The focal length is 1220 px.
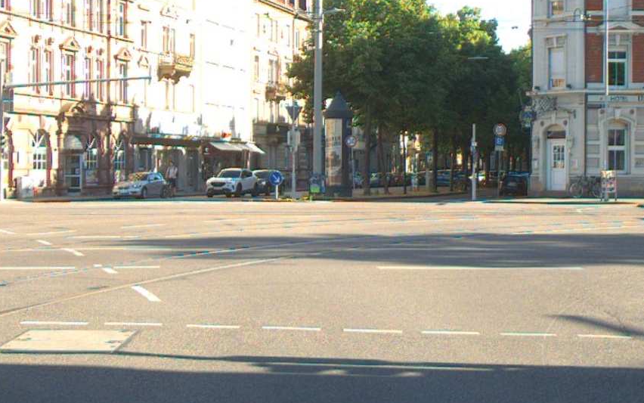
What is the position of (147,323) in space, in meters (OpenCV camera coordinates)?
(-1.53, 1.02, 10.80)

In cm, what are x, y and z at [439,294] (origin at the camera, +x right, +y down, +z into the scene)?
(130, 98, 1357)

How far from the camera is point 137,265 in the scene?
16703 millimetres

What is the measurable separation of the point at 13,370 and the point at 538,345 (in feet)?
14.0

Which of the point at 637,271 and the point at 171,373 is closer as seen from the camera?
the point at 171,373

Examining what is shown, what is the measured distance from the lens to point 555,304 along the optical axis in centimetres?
1289

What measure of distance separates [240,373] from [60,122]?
199 ft

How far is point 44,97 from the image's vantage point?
65640 millimetres

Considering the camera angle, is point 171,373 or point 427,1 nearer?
point 171,373

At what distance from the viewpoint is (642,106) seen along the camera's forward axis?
57.7 meters

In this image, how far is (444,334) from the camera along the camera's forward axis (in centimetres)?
1066

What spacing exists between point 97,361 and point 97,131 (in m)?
64.5

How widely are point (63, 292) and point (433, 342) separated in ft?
16.1

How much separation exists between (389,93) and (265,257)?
5656cm

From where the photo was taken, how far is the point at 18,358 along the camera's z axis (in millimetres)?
8824

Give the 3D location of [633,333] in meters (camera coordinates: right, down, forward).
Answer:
(2.80, 1.13, 11.00)

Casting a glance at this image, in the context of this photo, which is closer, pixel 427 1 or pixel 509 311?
pixel 509 311

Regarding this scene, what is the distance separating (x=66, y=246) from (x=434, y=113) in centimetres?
5607

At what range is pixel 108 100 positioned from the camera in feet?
240

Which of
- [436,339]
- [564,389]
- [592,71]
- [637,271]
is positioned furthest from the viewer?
[592,71]

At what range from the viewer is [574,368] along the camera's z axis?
898 cm

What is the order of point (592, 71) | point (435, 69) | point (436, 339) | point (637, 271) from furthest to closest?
point (435, 69) > point (592, 71) > point (637, 271) > point (436, 339)

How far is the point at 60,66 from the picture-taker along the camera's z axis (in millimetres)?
67658
